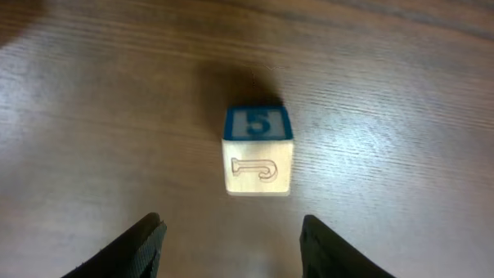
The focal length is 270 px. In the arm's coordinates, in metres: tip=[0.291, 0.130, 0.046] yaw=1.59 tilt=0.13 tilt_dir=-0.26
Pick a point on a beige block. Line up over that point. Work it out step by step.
Beige block: pixel (257, 159)
Going straight down, the gripper lands at: (232, 174)
Error right in the image ≈ 0.010 m
Error up in the image ≈ 0.009 m
Image right, in the arm's axes = (cos(yaw), sin(yaw)) = (cos(1.59), sin(1.59)) = (-0.019, 1.000)
Image up, in the arm's axes = (-sin(yaw), cos(yaw)) = (-1.000, -0.019)
Move = error right × image right + error up × image up = 0.010 × (-0.019, 1.000) + 0.009 × (-1.000, -0.019) = (-0.009, 0.010) m
New position = tip + move = (0.291, 0.130) + (-0.009, 0.010) = (0.282, 0.140) m
Length of the move = √((-0.009)² + 0.010²) = 0.013 m
Already lined up (within 0.02 m)? 0.013 < 0.02, so yes
